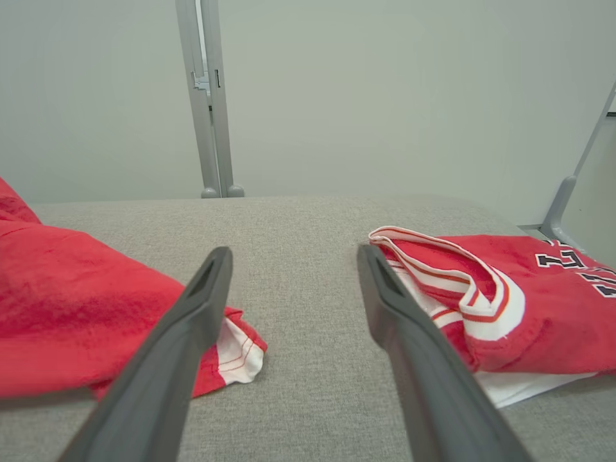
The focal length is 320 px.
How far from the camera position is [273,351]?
0.221 metres

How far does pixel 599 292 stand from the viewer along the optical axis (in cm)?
24.0

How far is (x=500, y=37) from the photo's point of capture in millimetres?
668

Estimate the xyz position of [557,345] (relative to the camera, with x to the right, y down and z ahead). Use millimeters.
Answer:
(148, 68, 194)

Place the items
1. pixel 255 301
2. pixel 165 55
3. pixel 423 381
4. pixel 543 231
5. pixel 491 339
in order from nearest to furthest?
pixel 423 381, pixel 491 339, pixel 255 301, pixel 165 55, pixel 543 231

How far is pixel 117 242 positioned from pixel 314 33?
0.541m

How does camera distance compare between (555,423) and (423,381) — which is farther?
(555,423)

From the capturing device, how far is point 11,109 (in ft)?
1.860

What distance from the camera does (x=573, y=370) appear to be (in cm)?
19.6

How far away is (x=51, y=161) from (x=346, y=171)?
0.669 metres

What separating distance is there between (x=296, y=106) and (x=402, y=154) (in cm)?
28.4

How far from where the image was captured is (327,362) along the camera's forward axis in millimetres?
218

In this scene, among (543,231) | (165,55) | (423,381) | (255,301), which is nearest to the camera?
(423,381)

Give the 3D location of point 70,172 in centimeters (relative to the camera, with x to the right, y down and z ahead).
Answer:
(-53.0, -13.0, 65.5)

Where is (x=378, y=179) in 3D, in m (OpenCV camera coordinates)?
(0.176, -0.127, 0.806)

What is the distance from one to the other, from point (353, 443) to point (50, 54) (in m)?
0.768

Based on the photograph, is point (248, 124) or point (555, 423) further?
point (248, 124)

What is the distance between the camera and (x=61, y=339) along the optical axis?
0.192 m

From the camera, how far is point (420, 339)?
7.6 centimetres

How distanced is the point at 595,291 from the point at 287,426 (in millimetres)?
240

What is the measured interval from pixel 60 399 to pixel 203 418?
0.299 feet

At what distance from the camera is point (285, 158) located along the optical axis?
0.737 metres

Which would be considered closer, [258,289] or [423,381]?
[423,381]
